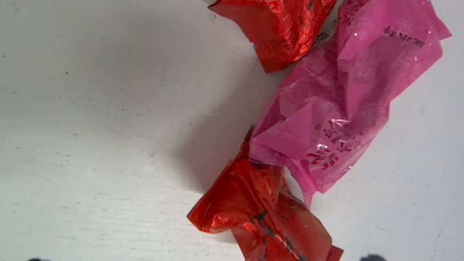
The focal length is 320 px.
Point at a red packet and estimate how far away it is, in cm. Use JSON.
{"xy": [248, 204], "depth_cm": 14.5}
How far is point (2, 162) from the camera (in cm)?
15.6
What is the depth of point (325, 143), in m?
0.147
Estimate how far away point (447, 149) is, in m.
0.218
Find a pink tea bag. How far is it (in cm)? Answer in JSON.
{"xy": [322, 121], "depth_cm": 14.9}
